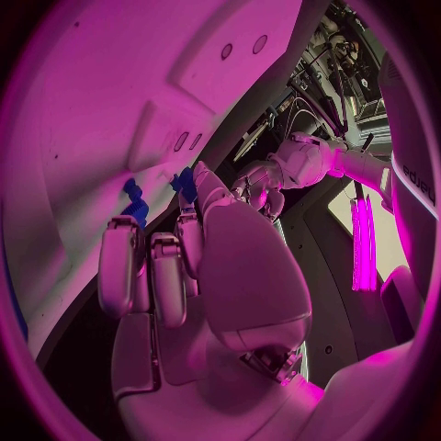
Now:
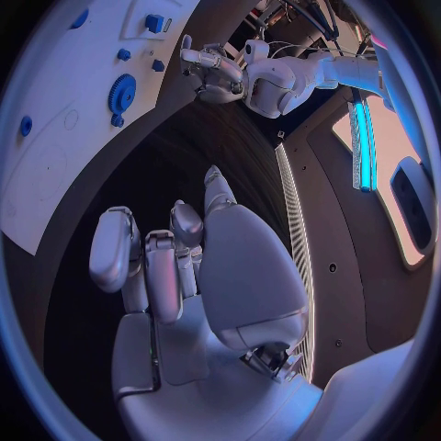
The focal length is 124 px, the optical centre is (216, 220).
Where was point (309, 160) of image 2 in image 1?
[305, 238]
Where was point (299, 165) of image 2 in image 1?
[296, 244]
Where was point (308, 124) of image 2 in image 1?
[304, 202]
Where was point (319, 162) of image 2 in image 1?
[315, 240]
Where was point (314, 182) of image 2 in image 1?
[310, 261]
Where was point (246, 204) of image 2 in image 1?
hidden
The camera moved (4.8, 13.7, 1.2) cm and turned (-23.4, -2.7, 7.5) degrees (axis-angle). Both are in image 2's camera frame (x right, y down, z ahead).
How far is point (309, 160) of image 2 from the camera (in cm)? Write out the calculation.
Same point in image 1: (305, 238)
Lens distortion: too large to triangulate
Estimated depth ≈ 172.0 cm
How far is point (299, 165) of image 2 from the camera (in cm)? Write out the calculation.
Same point in image 1: (296, 244)
Lens distortion: too large to triangulate
Estimated depth ≈ 188.0 cm
